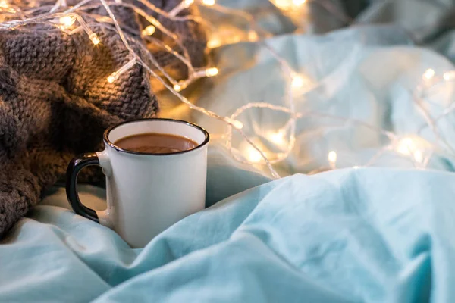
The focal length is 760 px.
**Is the breadth of the white enamel mug smaller than 0.2 meters?**
yes

**width check, the mug handle vs 0.021 meters: is it wider**
yes

**What length does the string light at (121, 70) have? Tell me briefly.**
At full length, the string light at (121, 70) measures close to 0.030 meters.

**Please report the distance between the lens and the string light at (121, 70). Tell me briefly.**
The string light at (121, 70) appears at a camera distance of 0.655 meters.

**how far away is the mug handle from the camera in this shot
Tell me briefly.**
From the viewpoint of this photo, the mug handle is 0.616 meters away.

**How long is the black mug rim, as best you can tell? Tell me briefly.**
The estimated length of the black mug rim is 0.085 meters.

